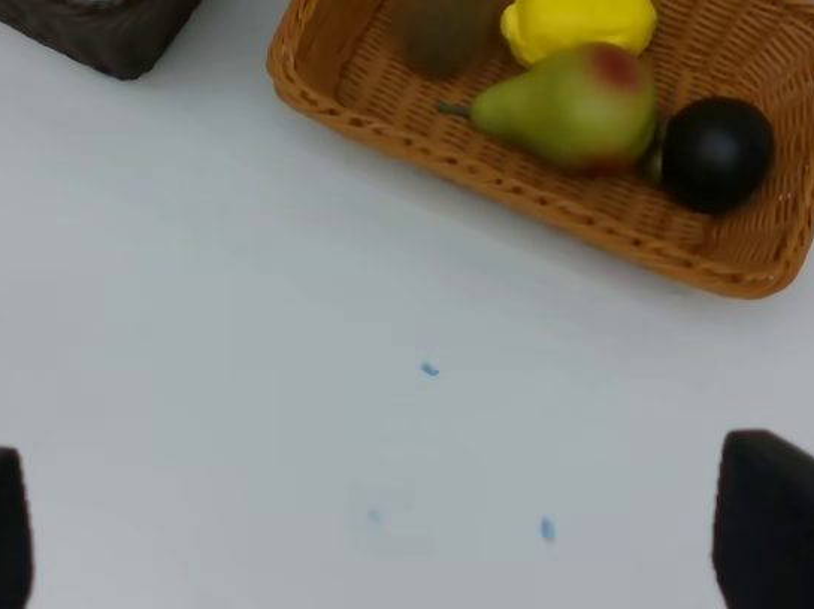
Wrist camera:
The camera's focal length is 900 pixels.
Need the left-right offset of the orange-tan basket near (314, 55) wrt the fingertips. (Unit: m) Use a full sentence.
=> The TCP must translate sideways to align with the orange-tan basket near (314, 55), by 0.019 metres to the left.
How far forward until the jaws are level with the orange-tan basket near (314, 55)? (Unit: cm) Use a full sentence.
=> In the gripper's forward direction, the gap from the tips to the orange-tan basket near (314, 55) measures 42.6 centimetres.
